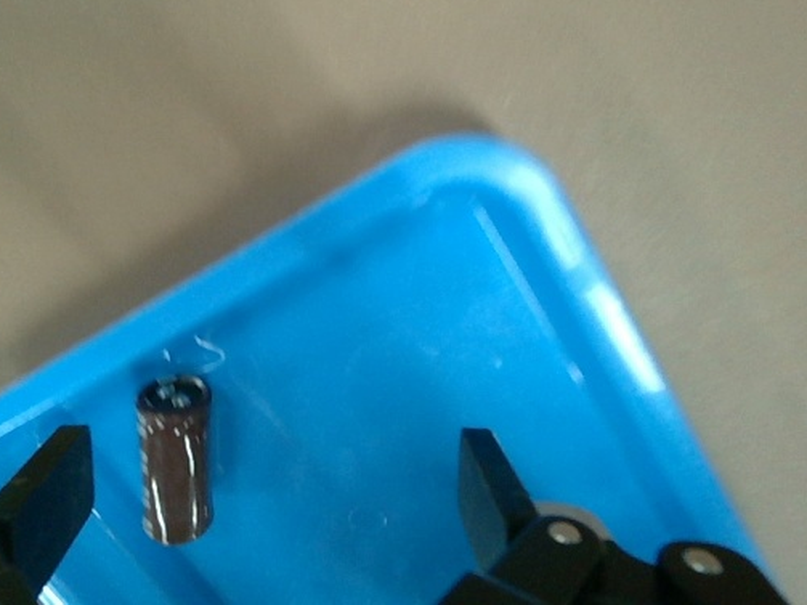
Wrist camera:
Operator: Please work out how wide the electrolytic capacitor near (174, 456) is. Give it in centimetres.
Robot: I'd estimate 2.6 cm.
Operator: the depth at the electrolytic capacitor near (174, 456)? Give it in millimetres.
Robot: It's 238 mm away.
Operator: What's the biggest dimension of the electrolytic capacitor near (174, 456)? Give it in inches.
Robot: About 2.8 in.
